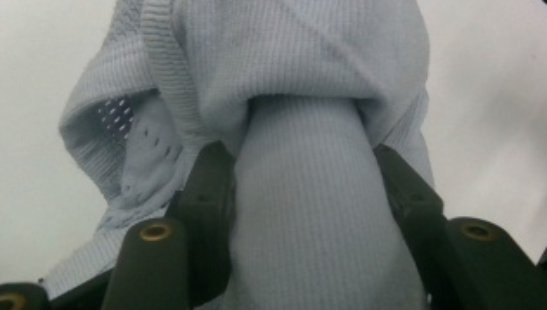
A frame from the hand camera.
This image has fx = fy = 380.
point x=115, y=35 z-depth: 4.5 in
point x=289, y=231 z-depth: 2.8 in
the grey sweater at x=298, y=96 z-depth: 3.5 in
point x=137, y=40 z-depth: 4.2 in
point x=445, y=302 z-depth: 2.6 in
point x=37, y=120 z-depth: 10.3 in
